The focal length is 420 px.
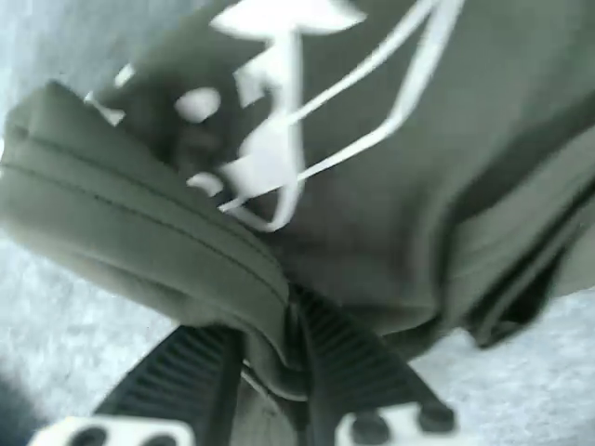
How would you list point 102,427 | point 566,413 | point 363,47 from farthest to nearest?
point 566,413 > point 363,47 > point 102,427

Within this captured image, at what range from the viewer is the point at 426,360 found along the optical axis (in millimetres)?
199

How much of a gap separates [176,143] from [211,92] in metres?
0.02

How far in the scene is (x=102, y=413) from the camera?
0.259 ft

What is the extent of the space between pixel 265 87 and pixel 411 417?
91 mm

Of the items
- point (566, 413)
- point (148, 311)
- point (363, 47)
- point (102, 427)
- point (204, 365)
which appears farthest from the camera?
point (566, 413)

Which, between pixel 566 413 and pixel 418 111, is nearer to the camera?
pixel 418 111

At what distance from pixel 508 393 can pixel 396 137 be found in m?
0.16

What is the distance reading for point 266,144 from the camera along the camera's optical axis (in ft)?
0.42

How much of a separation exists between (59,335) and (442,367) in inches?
6.86

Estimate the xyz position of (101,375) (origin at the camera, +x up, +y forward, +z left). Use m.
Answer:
(-0.070, 0.196, 0.090)

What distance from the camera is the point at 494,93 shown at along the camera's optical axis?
123 mm

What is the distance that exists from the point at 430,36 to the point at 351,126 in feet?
0.10

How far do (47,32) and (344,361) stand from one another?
0.12 metres

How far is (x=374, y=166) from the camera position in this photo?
0.440 ft

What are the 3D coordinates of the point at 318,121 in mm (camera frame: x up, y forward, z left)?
(31, 125, -7)

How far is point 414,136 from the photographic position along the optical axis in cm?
12.9

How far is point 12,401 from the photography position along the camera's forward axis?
203mm

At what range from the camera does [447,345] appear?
0.637 feet

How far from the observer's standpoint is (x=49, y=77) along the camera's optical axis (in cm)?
12.7

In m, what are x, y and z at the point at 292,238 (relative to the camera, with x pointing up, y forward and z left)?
(-0.005, 0.147, 0.001)

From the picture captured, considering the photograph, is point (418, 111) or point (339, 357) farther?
point (418, 111)

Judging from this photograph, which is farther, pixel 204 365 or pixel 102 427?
pixel 204 365
